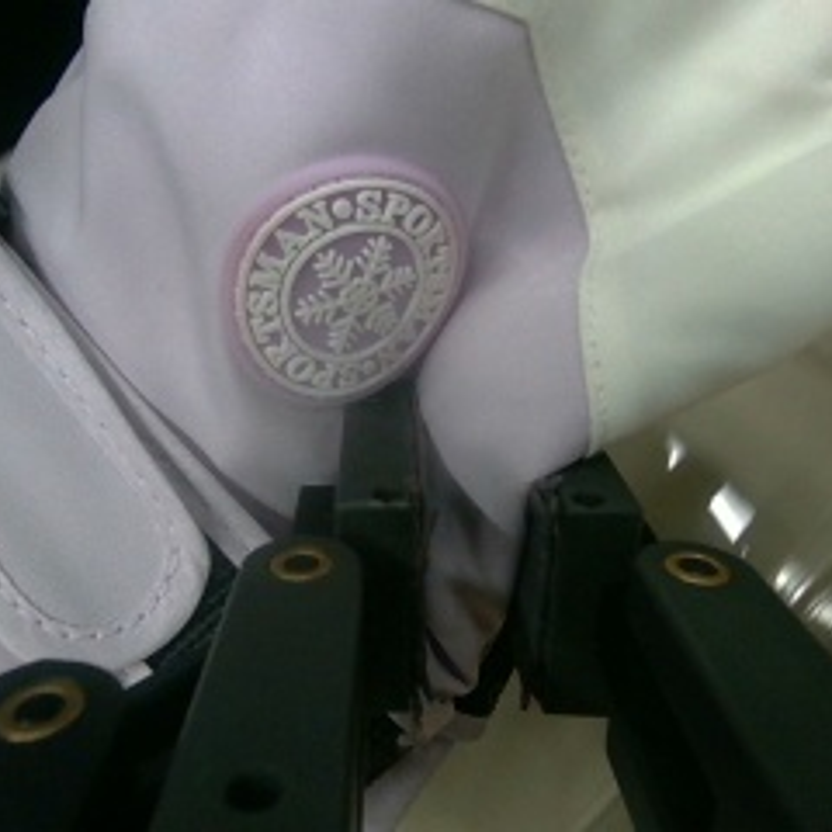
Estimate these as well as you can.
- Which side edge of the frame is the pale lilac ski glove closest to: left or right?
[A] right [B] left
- [B] left
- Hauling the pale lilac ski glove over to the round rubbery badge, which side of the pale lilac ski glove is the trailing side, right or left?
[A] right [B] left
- [B] left
